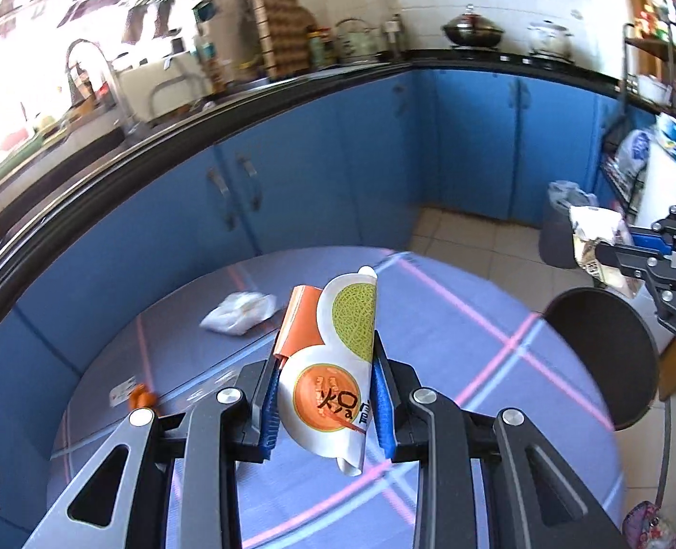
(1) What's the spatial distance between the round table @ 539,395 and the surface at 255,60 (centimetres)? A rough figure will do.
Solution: 123cm
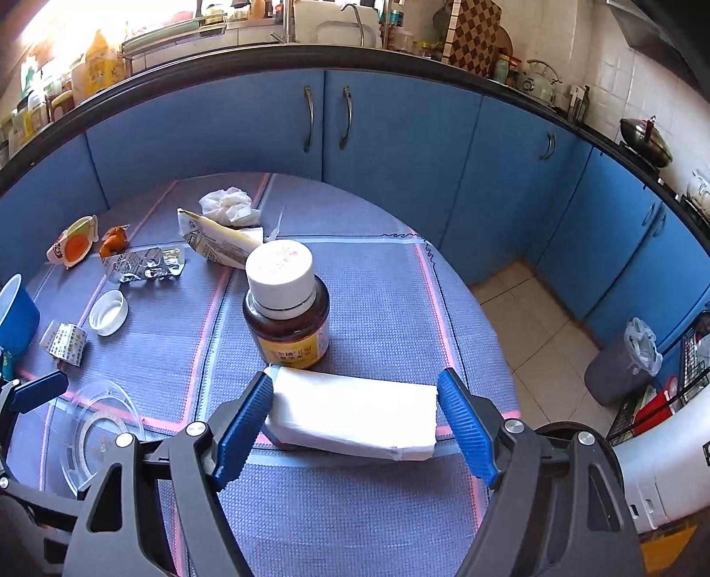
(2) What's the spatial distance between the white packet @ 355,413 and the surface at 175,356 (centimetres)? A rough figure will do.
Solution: 13cm
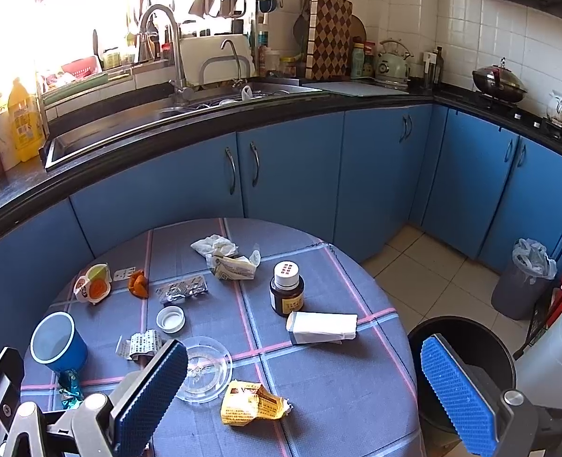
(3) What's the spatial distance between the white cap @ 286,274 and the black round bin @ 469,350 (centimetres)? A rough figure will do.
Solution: 40cm
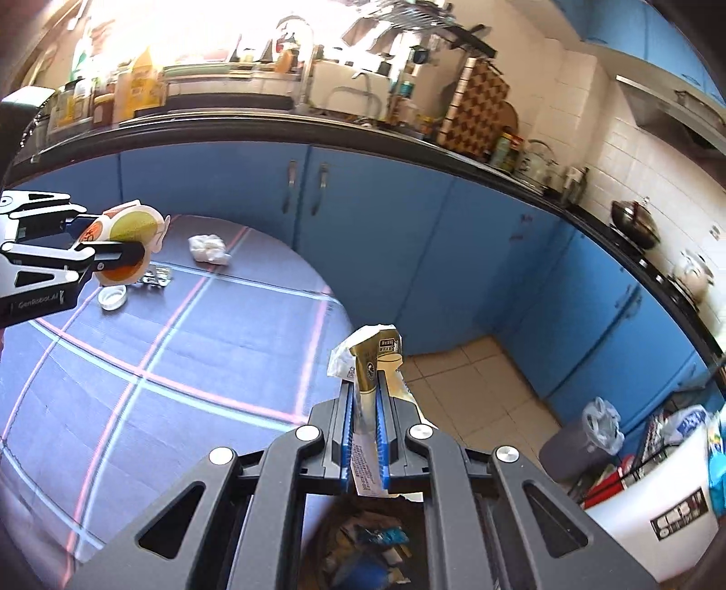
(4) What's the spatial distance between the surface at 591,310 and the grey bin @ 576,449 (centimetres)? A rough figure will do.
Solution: 56cm
